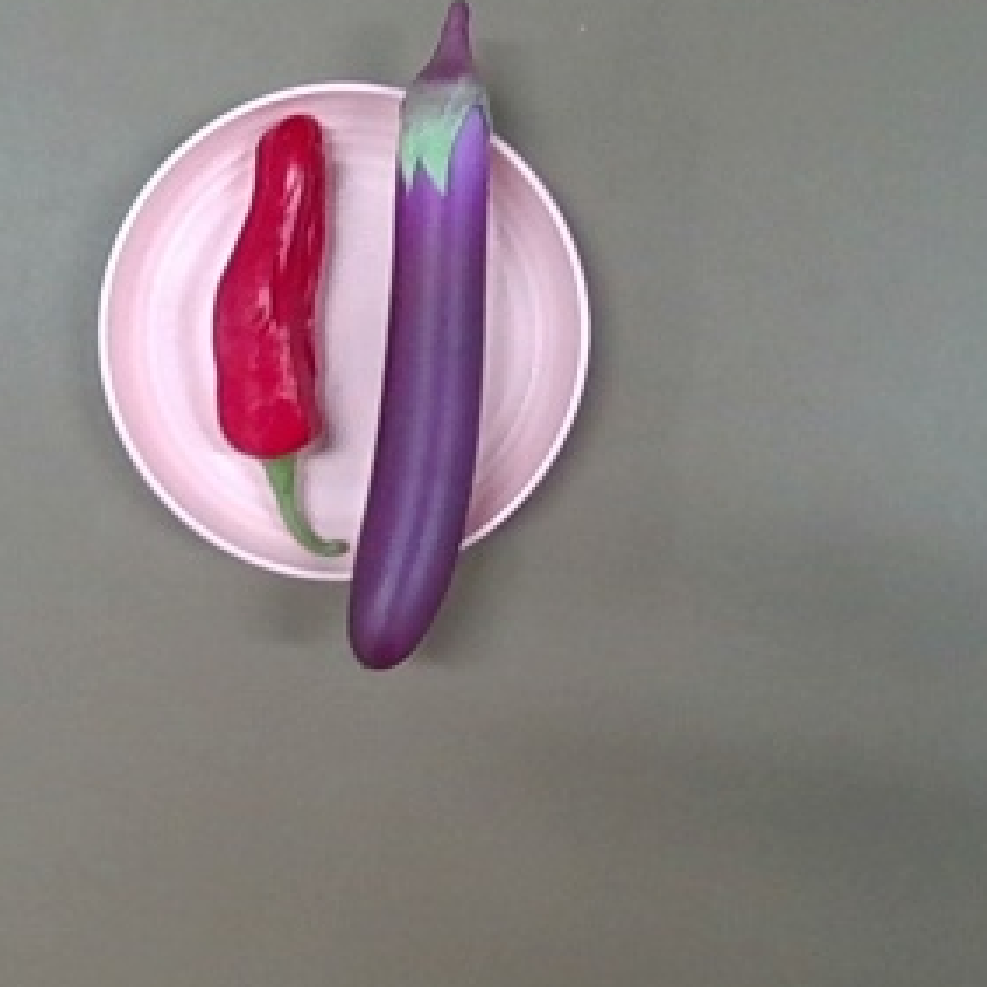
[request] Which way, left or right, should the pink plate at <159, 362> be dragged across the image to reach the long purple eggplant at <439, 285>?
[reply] right
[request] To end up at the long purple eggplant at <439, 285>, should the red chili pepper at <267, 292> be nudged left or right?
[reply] right
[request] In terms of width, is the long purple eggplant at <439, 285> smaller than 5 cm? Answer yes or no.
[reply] yes
